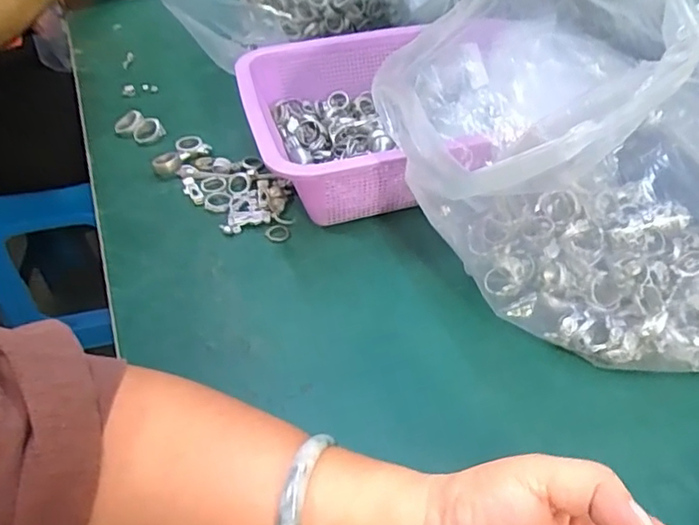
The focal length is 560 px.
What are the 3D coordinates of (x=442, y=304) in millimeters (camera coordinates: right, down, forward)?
(71, 32, 414)

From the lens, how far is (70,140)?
0.95 meters

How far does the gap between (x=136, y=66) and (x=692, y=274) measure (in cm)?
65.3

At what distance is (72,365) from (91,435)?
33 mm

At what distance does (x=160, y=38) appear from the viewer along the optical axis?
0.72 metres

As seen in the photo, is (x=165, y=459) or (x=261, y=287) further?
(x=261, y=287)

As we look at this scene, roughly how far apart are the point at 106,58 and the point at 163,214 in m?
0.33

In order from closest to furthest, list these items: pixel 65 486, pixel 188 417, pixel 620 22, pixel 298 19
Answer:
pixel 65 486
pixel 188 417
pixel 620 22
pixel 298 19

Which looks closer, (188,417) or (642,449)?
(188,417)

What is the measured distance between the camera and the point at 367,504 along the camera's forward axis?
24.2 centimetres

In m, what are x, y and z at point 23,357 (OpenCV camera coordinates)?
(-0.142, 0.042, 0.260)

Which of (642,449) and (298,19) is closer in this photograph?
(642,449)

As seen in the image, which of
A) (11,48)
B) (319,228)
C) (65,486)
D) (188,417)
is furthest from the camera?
(11,48)

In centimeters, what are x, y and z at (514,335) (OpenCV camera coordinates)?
(11.8, 5.2, 38.5)

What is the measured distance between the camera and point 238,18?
0.67 m

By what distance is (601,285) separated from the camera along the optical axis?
0.37 meters

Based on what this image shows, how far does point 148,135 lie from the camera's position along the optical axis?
588mm

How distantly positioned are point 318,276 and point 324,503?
8.52 inches

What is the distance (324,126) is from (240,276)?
0.556 feet

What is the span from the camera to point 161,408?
0.941ft

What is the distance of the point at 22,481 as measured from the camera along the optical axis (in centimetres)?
24.7

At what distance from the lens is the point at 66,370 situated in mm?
264
